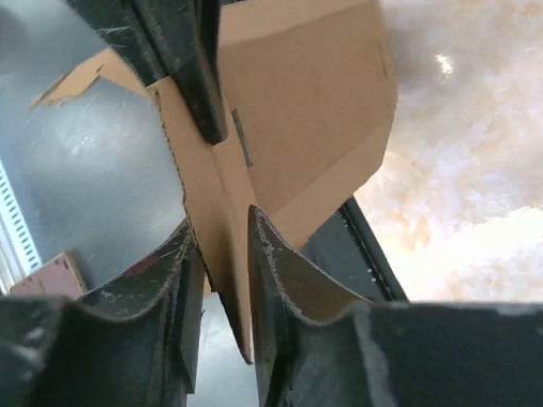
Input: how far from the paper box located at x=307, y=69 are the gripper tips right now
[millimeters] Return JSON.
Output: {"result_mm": 112}
